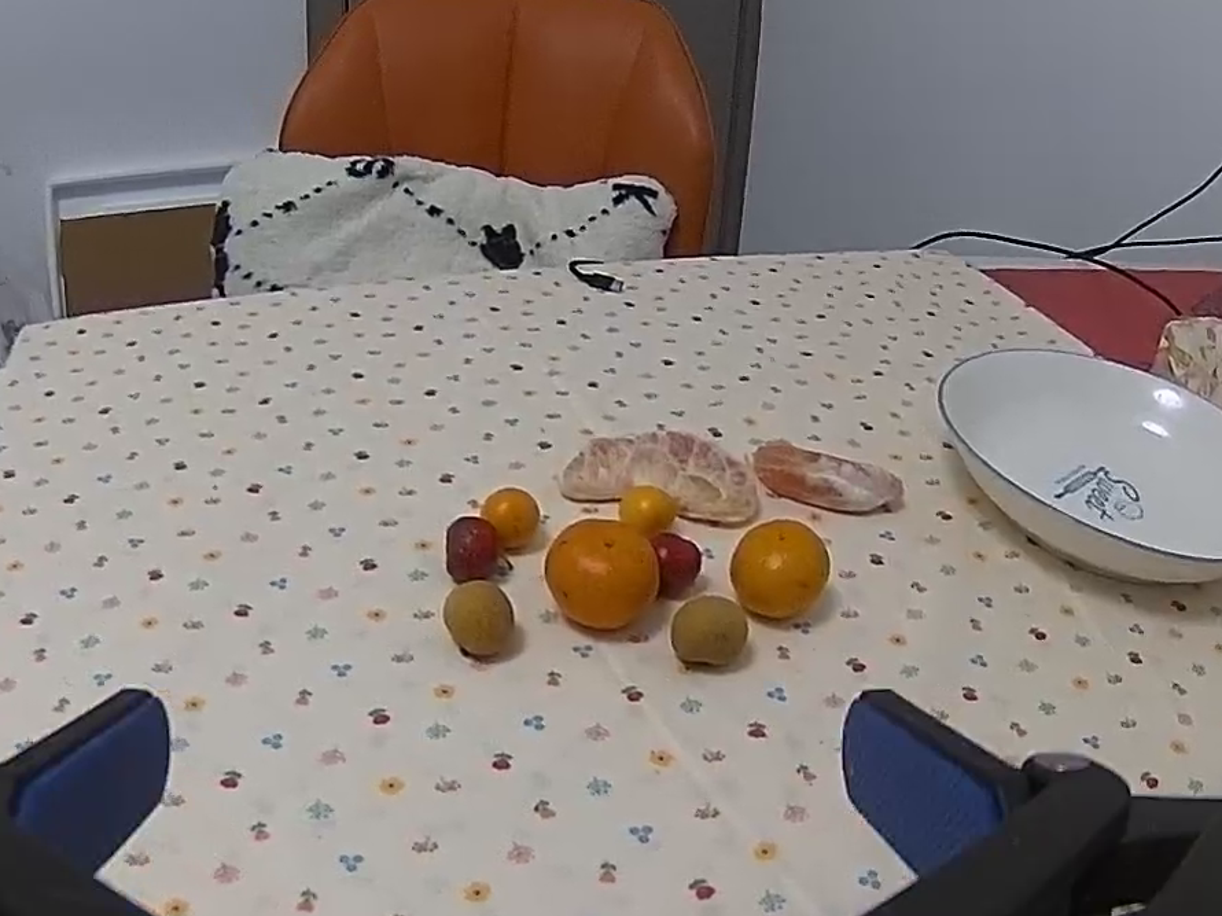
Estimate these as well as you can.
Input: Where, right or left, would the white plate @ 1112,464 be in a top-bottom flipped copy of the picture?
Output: Right.
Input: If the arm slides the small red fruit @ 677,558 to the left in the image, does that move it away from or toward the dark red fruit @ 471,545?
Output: Toward.
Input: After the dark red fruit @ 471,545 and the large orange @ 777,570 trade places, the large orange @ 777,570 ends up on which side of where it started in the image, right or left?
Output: Left.
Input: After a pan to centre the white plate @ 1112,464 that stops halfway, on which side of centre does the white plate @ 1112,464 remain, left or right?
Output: Right.
